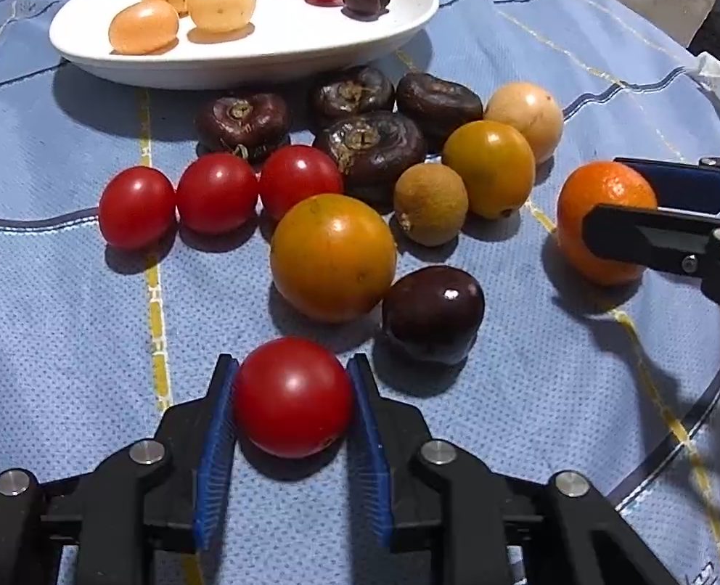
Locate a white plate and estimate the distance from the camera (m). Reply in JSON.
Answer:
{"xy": [392, 32], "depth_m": 0.190}

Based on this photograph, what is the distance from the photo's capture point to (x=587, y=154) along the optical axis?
0.21 meters

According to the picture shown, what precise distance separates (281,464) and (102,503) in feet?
0.20

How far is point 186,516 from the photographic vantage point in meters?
0.06

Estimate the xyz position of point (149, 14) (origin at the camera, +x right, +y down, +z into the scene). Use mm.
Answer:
(-118, -162, 202)

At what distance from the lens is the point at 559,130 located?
182 mm

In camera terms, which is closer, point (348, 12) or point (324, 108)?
point (324, 108)

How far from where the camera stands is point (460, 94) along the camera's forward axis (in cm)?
19.2

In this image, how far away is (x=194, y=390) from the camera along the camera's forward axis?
12.5cm

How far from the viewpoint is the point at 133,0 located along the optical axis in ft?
0.84

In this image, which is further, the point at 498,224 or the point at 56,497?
the point at 498,224

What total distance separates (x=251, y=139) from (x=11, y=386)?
13.2cm

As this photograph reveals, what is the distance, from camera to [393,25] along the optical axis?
10.09 inches

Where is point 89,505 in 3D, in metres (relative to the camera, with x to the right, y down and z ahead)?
(-0.043, 0.037, 0.058)

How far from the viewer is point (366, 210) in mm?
128

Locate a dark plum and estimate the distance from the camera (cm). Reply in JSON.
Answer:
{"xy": [433, 305], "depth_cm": 11.8}

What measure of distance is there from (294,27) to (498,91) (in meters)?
0.15

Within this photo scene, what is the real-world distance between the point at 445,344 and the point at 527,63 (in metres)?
0.24

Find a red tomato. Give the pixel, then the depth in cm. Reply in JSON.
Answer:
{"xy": [292, 396], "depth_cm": 10.1}

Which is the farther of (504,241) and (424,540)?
(504,241)
